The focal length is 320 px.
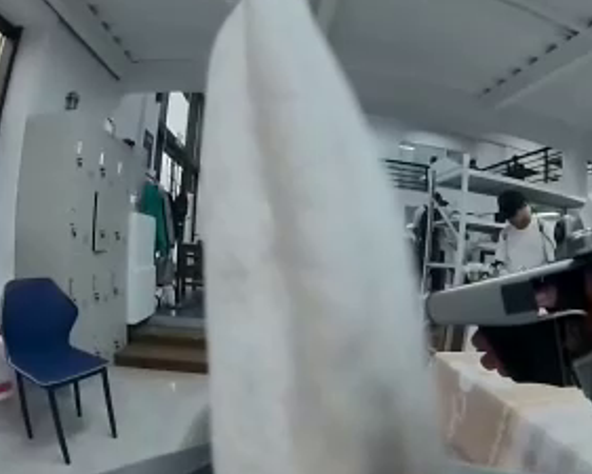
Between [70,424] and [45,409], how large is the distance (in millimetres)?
256

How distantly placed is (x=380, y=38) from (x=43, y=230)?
3.006 meters

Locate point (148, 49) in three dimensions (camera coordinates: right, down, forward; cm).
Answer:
(-140.7, -187.0, 279.0)

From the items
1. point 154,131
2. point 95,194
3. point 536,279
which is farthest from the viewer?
point 154,131

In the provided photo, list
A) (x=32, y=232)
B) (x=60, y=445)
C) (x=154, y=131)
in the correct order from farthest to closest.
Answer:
(x=154, y=131) > (x=32, y=232) > (x=60, y=445)

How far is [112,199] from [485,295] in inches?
102.15

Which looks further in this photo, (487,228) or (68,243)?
(487,228)

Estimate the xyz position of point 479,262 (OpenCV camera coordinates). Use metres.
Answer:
(1.766, 0.204, 2.831)

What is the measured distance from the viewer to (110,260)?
2.259m

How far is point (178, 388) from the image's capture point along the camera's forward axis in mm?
2017

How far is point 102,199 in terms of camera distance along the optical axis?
210.9 centimetres

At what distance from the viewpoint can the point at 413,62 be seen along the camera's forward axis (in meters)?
2.885

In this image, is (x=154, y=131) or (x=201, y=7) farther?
(x=154, y=131)

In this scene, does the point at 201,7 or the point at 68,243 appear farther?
the point at 201,7

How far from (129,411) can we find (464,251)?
9.479 ft

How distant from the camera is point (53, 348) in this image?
135.5 centimetres

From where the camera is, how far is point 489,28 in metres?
2.185

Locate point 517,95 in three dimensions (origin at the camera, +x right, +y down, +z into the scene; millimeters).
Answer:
(2162, -1458, 2736)

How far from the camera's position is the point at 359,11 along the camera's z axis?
2286 millimetres

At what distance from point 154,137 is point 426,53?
341.8cm

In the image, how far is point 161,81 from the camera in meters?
3.032

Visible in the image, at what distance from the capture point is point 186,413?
5.563 ft

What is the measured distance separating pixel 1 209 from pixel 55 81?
1.055m
